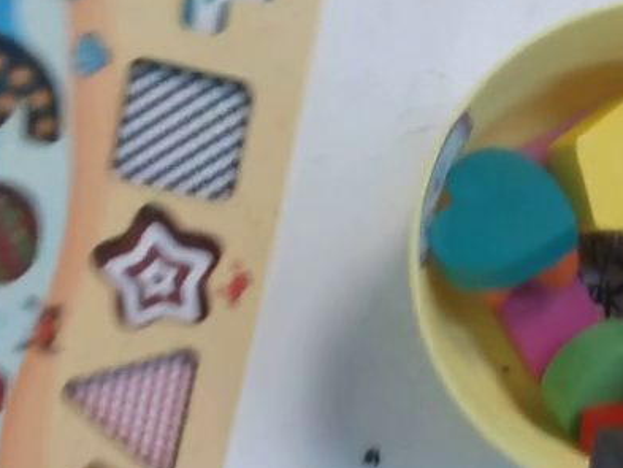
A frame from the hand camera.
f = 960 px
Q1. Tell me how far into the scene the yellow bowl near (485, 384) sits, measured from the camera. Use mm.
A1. about 252 millimetres

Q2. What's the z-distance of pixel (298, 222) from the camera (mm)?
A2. about 262 millimetres

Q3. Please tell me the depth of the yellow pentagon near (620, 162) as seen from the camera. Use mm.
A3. about 235 millimetres

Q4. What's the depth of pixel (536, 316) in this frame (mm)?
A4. about 247 millimetres

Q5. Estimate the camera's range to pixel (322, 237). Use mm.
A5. about 262 millimetres

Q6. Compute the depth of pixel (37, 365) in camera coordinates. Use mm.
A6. about 257 millimetres

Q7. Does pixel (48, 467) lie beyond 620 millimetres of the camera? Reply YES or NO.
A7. NO

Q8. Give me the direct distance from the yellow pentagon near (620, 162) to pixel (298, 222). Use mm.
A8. about 84 millimetres

